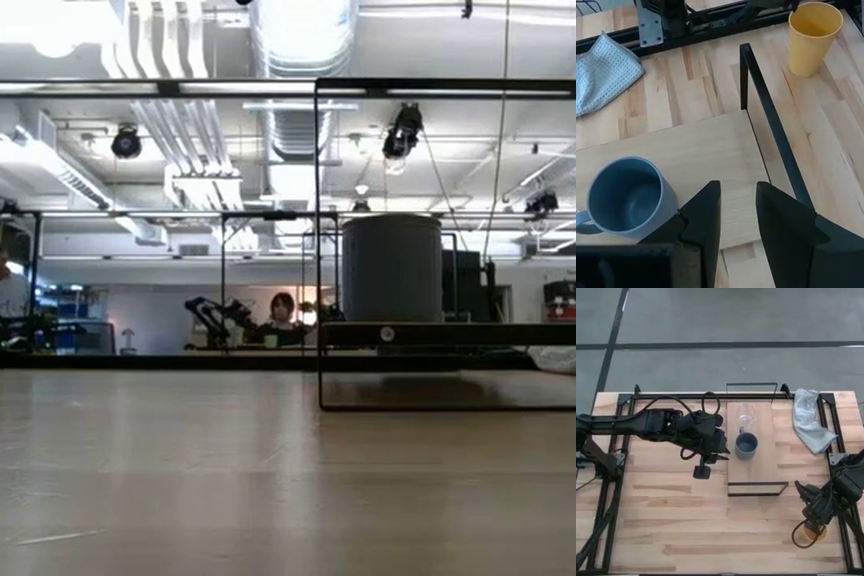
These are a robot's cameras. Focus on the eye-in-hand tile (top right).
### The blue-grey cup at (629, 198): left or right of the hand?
left

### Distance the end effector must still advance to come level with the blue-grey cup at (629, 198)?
around 209 mm

